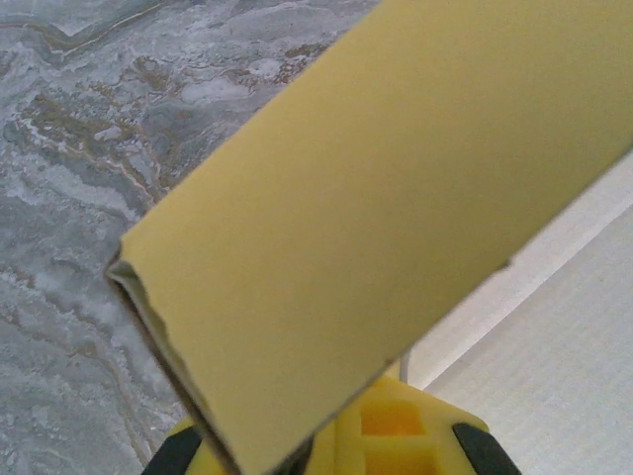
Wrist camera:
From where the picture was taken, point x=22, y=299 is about 0.193 metres away.
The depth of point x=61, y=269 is 0.194 metres.
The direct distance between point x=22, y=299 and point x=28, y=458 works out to 0.073 metres.
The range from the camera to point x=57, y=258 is 0.196 metres.
